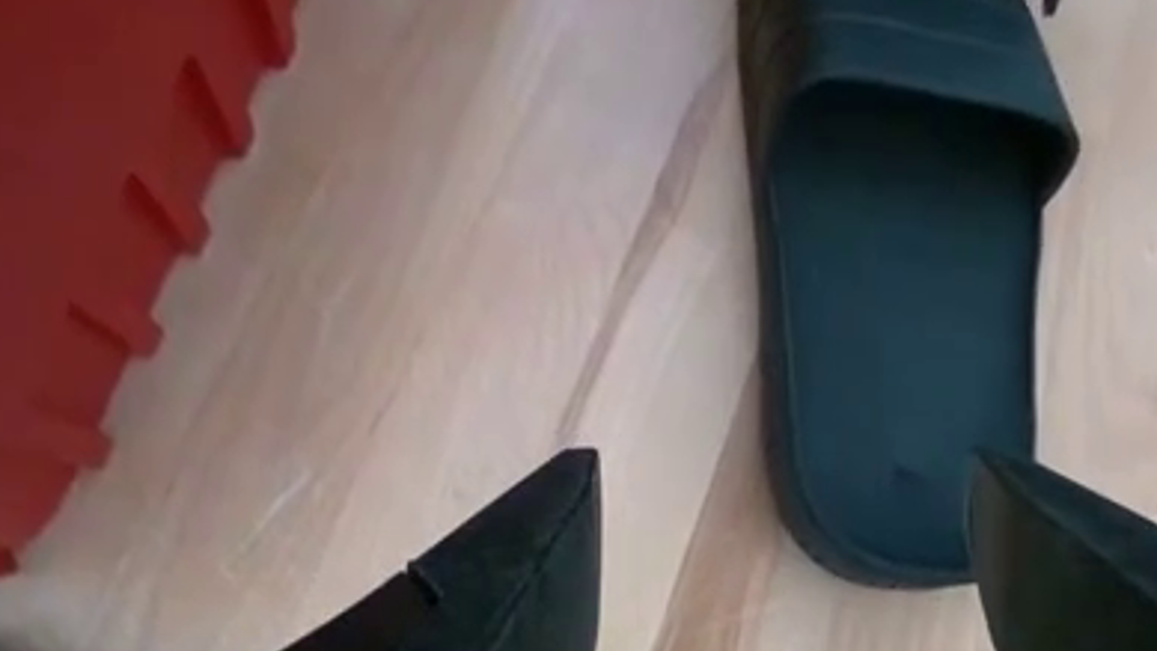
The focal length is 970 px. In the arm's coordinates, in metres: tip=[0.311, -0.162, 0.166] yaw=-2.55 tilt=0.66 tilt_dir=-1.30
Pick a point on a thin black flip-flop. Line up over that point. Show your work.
Thin black flip-flop: at (908, 123)
Going straight down, the gripper lands at: (592, 543)
Gap right in the picture ~ 0.093 m
Gap up in the picture ~ 0.129 m
Picture right, in the arm's axes = (cos(yaw), sin(yaw)) = (cos(-2.55), sin(-2.55)) = (-0.830, -0.558)
Picture up, in the arm's axes = (-sin(yaw), cos(yaw)) = (0.558, -0.830)
Move = gap right * picture right + gap up * picture up = 0.093 * (-0.830, -0.558) + 0.129 * (0.558, -0.830) = (-0.005, -0.159) m
Target = tip + move = (0.311, -0.162) + (-0.005, -0.159) = (0.306, -0.321) m
Distance to move = sqrt((-0.005)**2 + (-0.159)**2) = 0.159 m
Lined up before the move (within 0.02 m)? 0.159 >= 0.02, so no
